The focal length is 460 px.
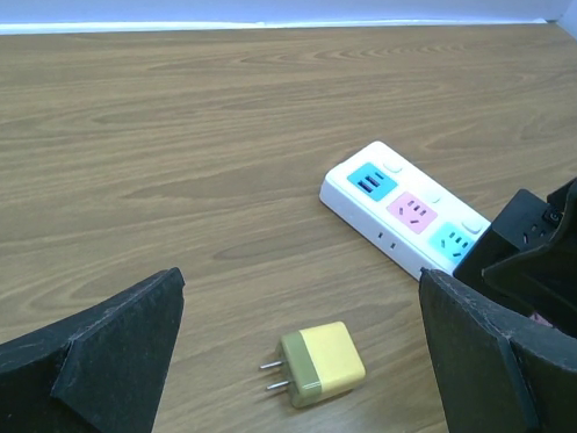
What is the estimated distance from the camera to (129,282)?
31.3 cm

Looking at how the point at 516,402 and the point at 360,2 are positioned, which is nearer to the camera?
the point at 516,402

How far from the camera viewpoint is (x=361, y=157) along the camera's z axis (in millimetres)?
391

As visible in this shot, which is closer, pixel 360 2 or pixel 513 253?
pixel 513 253

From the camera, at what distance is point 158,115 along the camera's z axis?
0.42 m

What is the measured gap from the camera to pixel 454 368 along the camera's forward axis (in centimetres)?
11.4

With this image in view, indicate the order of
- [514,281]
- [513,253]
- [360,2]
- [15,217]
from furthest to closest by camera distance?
[360,2] → [15,217] → [513,253] → [514,281]

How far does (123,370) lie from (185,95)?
379 mm

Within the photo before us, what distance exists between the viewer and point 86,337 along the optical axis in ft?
0.30

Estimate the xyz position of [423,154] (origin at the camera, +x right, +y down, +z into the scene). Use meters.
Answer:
(0.138, -0.063, 0.457)

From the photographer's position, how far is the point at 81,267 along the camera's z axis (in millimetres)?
314

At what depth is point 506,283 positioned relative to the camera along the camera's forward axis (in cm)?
25.8

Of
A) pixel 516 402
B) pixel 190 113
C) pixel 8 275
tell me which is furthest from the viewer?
pixel 190 113

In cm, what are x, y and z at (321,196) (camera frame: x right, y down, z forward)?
(2.8, -1.7, 38.8)

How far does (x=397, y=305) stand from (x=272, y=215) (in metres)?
0.12

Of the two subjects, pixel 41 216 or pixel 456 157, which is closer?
pixel 41 216

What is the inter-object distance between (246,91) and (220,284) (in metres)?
0.23

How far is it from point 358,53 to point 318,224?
287mm

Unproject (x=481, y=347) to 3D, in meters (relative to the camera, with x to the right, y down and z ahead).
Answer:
(0.042, 0.028, 0.095)

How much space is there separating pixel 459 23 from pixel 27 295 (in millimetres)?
664

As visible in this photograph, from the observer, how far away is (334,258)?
0.35m

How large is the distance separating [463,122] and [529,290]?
0.31m

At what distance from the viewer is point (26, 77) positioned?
1.404ft
